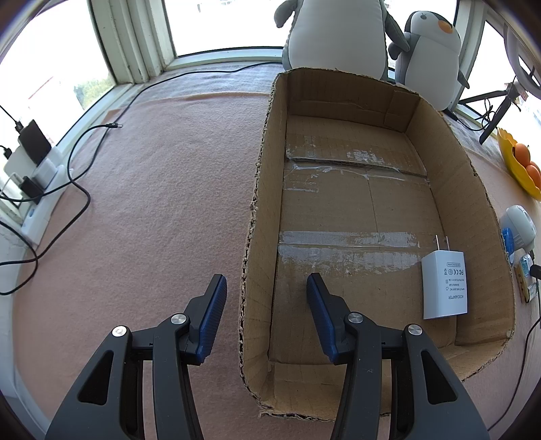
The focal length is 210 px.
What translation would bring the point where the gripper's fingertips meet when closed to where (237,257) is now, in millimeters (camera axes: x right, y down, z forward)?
(-20, -13, 14)

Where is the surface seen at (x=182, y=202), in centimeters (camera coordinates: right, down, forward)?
(-7.2, -2.0, 16.9)

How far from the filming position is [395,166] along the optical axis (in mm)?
175

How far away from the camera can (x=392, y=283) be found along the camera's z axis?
124 mm

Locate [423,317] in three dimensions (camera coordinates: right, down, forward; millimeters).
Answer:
(111, 65, 106)

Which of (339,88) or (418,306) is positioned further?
(339,88)

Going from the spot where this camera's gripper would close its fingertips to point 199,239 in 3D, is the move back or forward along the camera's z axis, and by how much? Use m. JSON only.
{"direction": "forward", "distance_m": 0.022}

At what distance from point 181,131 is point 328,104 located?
0.577 feet

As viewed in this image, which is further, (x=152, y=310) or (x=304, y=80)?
(x=304, y=80)

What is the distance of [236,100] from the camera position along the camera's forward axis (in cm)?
24.8

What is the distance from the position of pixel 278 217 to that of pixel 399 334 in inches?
4.20

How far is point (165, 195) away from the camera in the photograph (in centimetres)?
17.4

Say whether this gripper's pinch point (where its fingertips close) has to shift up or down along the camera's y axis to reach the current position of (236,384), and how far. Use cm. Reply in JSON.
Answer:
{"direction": "down", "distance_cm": 6.6}

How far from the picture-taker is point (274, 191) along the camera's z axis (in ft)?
0.428

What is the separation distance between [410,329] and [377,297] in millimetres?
61

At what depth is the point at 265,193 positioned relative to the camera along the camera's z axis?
0.108 m

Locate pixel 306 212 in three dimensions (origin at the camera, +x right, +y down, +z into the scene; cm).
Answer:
(3.0, -1.0, 15.4)

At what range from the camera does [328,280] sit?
12.9cm

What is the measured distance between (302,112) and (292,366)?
0.792 feet

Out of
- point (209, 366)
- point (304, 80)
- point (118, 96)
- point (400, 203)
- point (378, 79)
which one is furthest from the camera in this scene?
point (118, 96)

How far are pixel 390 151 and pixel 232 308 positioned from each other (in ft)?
0.697

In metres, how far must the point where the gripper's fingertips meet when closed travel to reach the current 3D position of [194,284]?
0.051

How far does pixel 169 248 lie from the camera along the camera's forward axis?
0.150 m

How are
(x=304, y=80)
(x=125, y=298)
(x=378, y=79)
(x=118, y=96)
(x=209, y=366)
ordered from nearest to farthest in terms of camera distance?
(x=209, y=366) < (x=125, y=298) < (x=304, y=80) < (x=378, y=79) < (x=118, y=96)

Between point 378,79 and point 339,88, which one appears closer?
point 339,88

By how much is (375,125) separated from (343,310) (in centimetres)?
22.5

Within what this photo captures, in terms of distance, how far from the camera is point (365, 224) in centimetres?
14.8
